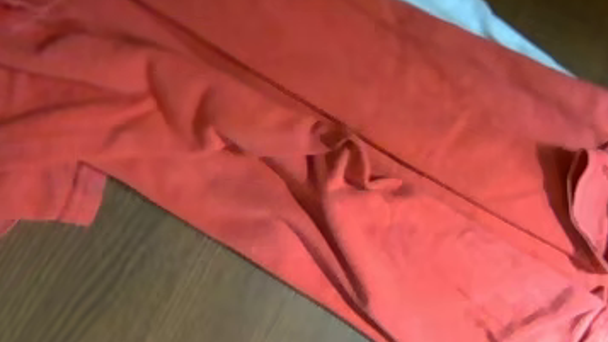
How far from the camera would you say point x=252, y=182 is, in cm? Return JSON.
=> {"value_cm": 30.5}
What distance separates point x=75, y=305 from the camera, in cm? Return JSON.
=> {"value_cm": 28.5}
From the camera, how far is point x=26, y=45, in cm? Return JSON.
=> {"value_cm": 27.7}
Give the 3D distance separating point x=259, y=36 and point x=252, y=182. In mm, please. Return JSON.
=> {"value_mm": 79}
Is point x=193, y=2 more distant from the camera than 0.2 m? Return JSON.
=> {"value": true}
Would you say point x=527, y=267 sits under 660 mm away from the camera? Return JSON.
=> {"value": true}
